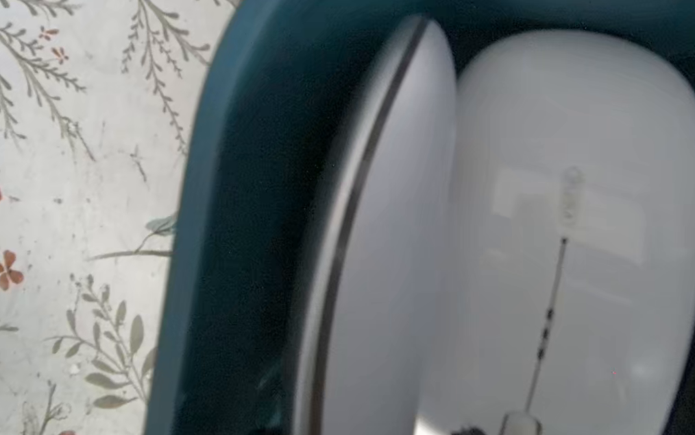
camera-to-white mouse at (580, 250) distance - 0.087 m
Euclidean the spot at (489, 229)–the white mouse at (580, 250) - 0.018 m
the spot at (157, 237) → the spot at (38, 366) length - 0.059 m
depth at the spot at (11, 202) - 0.155 m
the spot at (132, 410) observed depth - 0.152 m
